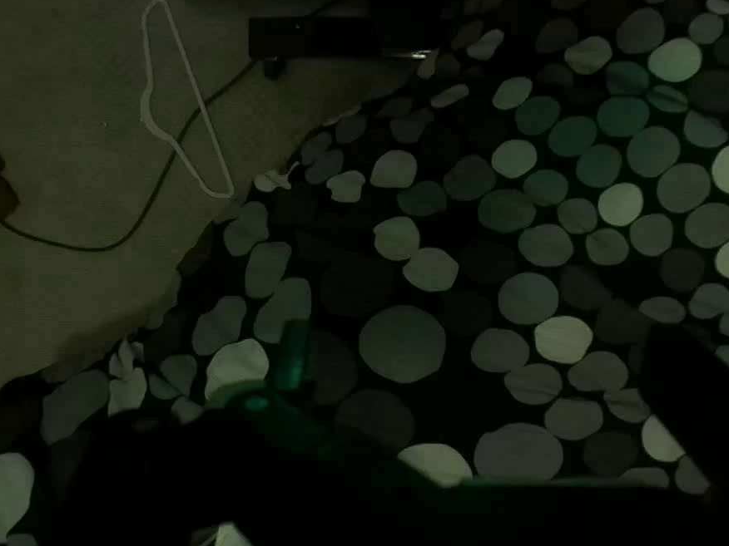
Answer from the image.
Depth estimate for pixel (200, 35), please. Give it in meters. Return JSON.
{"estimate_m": 1.36}
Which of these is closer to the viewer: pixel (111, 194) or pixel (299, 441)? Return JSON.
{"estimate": "pixel (299, 441)"}
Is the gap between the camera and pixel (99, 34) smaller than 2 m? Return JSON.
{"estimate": true}
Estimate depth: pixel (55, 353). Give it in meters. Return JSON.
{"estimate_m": 1.54}
